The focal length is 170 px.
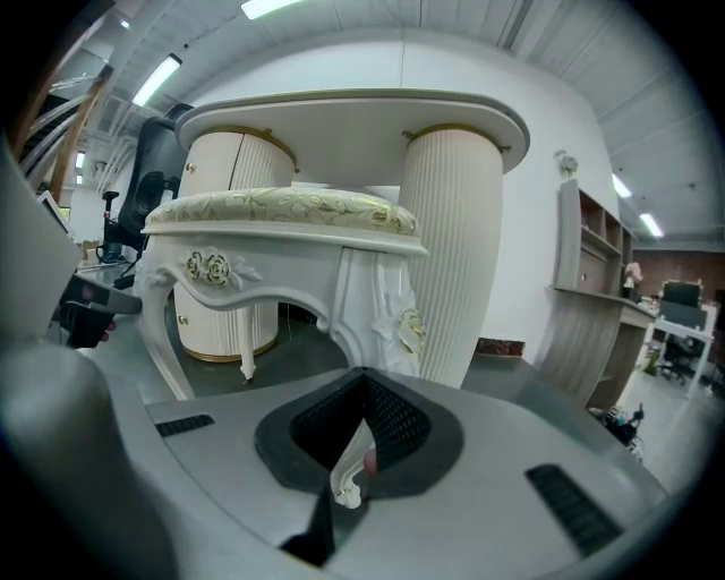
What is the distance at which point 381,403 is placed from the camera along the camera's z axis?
8.7 cm

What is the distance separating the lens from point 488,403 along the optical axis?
0.06 m

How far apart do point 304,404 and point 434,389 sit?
67 mm

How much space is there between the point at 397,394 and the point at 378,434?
0.04m

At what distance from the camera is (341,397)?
8.2cm

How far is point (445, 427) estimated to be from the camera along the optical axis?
4.9cm

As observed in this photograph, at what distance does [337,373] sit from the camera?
101mm

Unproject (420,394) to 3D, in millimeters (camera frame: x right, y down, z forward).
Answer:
(28, 53, 76)

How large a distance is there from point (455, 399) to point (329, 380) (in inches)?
2.74

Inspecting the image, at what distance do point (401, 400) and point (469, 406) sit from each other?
0.104 feet

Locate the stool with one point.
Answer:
(283, 209)

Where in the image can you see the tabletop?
(351,119)

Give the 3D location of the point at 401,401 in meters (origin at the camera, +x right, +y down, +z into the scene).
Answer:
(0.018, 0.054, 0.072)

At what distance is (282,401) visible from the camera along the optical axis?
0.217ft

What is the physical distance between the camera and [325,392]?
79 millimetres

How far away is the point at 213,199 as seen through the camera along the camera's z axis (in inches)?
4.69
